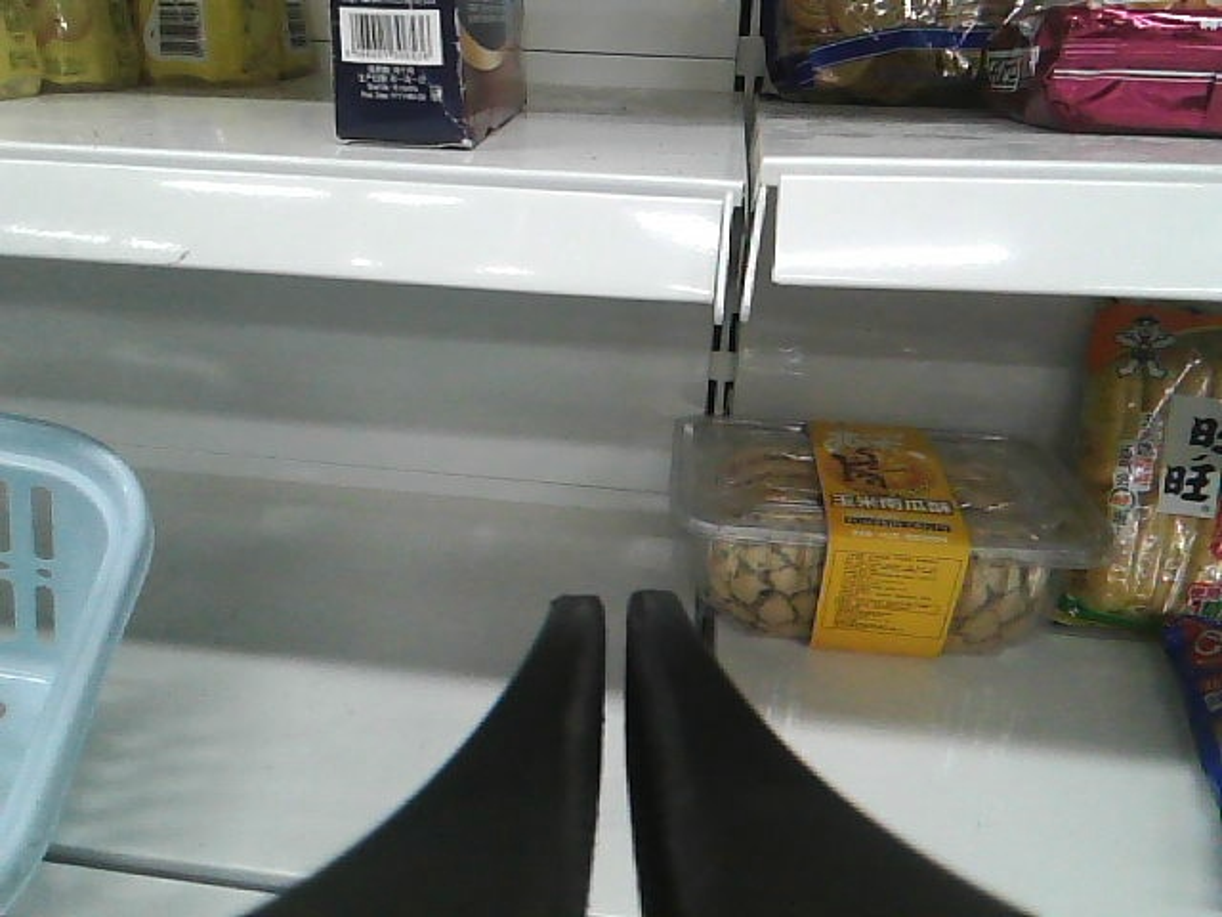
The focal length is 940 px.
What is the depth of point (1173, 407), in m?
0.55
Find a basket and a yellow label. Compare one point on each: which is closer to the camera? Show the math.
Basket: pixel (67, 612), depth ≈ 37.8 cm
Yellow label: pixel (879, 537), depth ≈ 49.6 cm
Comparison: 37.8 < 49.6
Closer to the camera: basket
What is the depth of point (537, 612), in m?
0.58
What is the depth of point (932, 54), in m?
0.45
